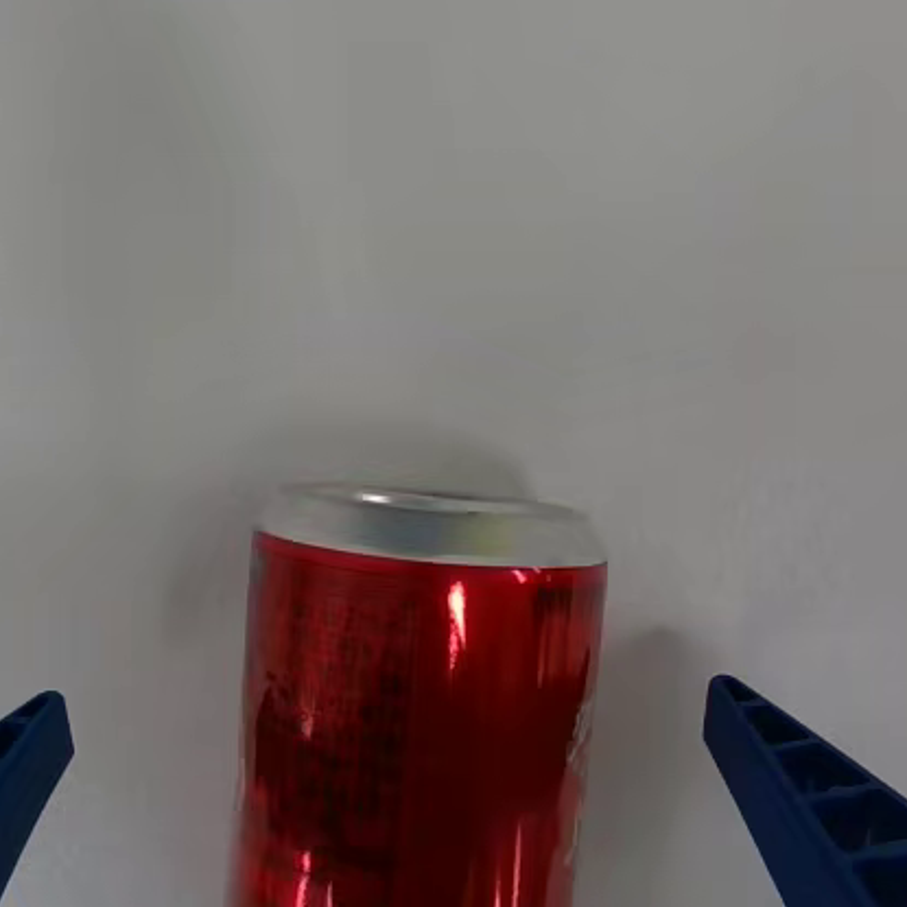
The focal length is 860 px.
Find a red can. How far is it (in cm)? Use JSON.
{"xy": [420, 811], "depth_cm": 10.6}
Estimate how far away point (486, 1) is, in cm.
15.0
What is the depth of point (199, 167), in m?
0.152
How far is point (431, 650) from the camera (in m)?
0.105
